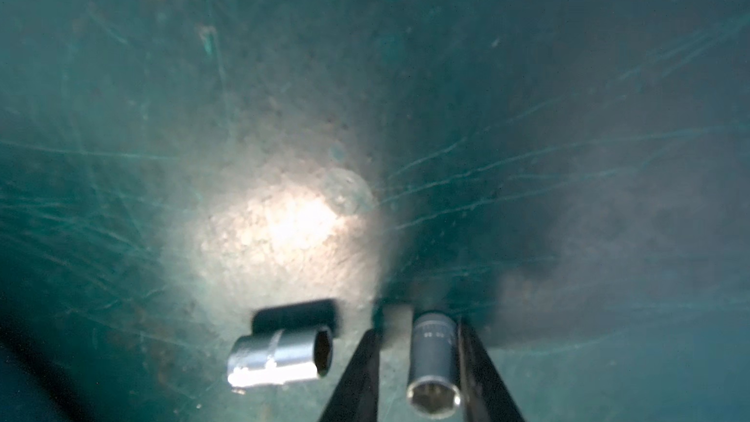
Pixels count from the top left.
Compute the depth of the socket near (434, 362) in camera coordinates. The camera is separated from the socket near (434, 362) by 3.1 inches.
In the real world, how wide is the socket near (434, 362)? The socket near (434, 362) is approximately 0.5 inches in width.
